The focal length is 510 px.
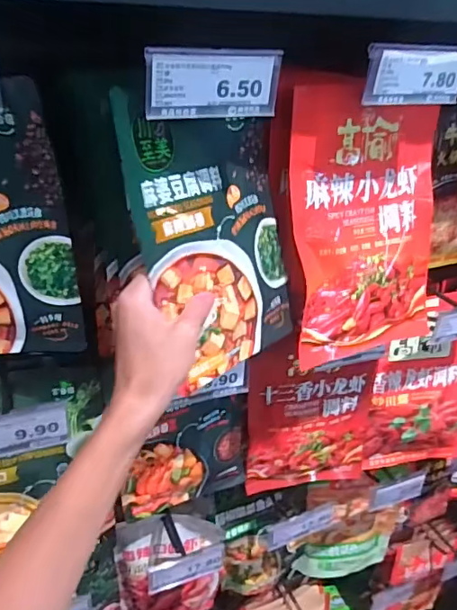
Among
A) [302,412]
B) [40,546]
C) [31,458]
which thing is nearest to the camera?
[40,546]

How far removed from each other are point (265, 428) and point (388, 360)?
0.628 feet

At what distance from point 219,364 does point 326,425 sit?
314mm

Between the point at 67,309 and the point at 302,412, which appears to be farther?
the point at 302,412

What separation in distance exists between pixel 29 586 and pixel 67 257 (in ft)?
0.795

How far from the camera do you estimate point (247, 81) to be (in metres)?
0.366

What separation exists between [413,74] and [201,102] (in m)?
0.184

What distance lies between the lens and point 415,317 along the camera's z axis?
0.578 meters

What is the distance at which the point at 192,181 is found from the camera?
1.357ft

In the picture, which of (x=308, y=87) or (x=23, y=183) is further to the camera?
(x=308, y=87)

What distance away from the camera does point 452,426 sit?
2.497ft

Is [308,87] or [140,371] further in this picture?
[308,87]

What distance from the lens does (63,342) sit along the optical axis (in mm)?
475

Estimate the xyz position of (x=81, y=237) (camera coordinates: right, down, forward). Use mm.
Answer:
(-123, -56, 430)

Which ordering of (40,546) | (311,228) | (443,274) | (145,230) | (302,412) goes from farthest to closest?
(443,274)
(302,412)
(311,228)
(145,230)
(40,546)

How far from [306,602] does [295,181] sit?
2.837ft

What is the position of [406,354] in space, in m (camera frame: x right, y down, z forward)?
(0.242, 0.067, 0.707)

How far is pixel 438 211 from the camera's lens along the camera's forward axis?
0.634m

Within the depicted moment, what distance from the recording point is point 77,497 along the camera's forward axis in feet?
1.109

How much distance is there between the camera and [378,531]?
95.6cm

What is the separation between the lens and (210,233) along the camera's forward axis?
0.426 m

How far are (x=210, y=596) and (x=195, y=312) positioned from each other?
2.217 feet

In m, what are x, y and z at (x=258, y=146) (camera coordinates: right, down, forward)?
(0.027, -0.145, 0.467)
